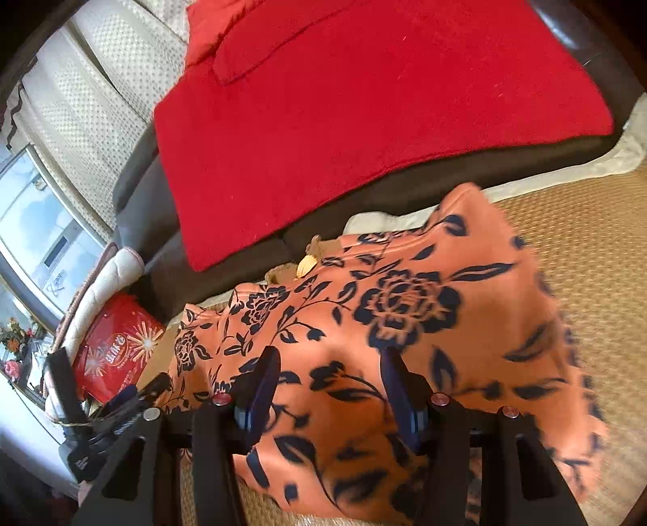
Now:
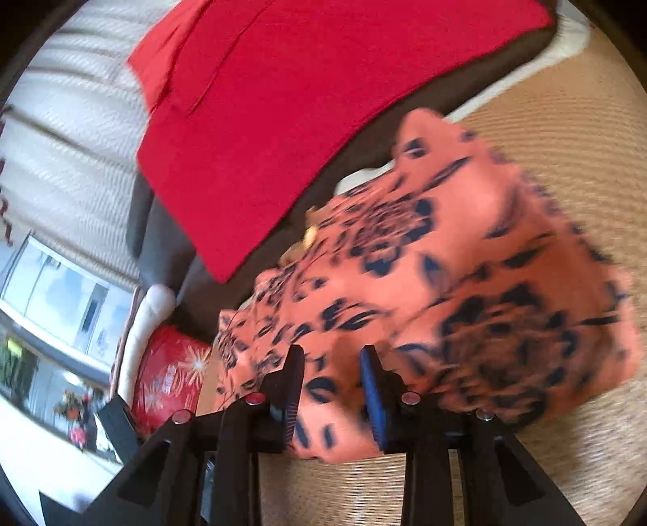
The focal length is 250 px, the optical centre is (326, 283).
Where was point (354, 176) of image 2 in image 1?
[369, 216]
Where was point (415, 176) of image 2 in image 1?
[444, 254]
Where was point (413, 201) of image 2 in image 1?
[439, 286]
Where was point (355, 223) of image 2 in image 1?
[365, 278]
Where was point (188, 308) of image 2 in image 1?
[152, 281]
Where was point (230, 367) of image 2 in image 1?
[184, 369]
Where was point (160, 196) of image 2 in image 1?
[163, 158]
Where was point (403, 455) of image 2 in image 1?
[359, 521]
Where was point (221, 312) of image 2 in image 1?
[187, 305]
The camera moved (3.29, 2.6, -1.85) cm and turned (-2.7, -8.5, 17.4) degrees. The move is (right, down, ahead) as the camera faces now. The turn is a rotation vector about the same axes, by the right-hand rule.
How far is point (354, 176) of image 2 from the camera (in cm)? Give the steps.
Same point in image 1: (369, 216)
Lens distortion: too large to triangulate
Depth by eye: about 31.4 cm
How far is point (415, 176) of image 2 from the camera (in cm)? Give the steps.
Same point in image 1: (444, 254)
Lens distortion: too large to triangulate
Depth by eye: about 17.3 cm
